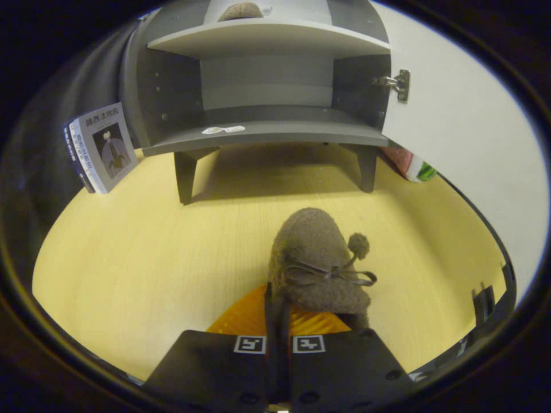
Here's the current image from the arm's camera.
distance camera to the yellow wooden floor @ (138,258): 20.8 centimeters
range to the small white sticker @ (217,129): 22.9 centimeters
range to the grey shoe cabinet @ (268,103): 45.2 centimeters
